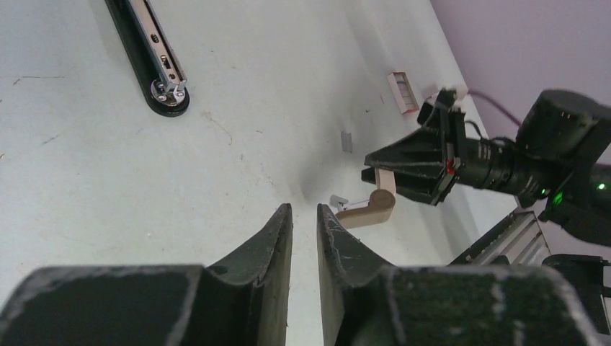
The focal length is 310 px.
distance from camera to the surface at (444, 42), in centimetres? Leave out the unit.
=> 67.6
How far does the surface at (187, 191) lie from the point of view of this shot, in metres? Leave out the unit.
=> 0.268
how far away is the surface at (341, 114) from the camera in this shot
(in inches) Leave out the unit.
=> 16.2
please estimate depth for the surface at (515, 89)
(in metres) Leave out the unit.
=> 0.648
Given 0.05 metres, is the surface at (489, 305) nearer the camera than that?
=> Yes.
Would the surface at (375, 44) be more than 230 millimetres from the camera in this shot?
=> Yes.
